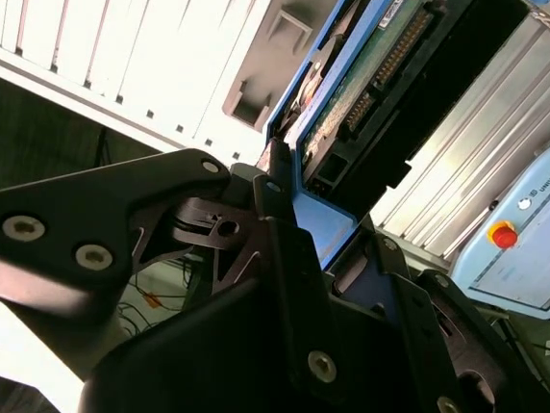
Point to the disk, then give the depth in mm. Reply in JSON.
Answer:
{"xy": [382, 68], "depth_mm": 119}

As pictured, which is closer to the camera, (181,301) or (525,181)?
(525,181)

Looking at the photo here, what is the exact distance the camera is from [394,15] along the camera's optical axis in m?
0.12

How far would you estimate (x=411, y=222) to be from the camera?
0.56 metres

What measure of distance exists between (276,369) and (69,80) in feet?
1.65

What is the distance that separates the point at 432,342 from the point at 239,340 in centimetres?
4.7

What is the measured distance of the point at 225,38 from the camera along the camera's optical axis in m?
0.43

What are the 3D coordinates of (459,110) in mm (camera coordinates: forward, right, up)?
(467, 230, 120)

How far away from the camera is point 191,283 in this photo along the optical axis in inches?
55.00

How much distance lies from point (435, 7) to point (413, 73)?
0.062 ft

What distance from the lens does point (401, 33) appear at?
0.374 feet

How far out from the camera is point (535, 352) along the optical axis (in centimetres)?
146.8

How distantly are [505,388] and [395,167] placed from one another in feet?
0.24

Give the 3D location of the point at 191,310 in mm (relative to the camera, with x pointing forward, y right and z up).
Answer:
(74, -16, -20)

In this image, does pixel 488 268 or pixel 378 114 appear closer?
pixel 378 114

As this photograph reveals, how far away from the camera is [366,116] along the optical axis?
0.13 m

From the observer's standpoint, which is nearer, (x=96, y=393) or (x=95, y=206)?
(x=96, y=393)

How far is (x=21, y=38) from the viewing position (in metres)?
0.44
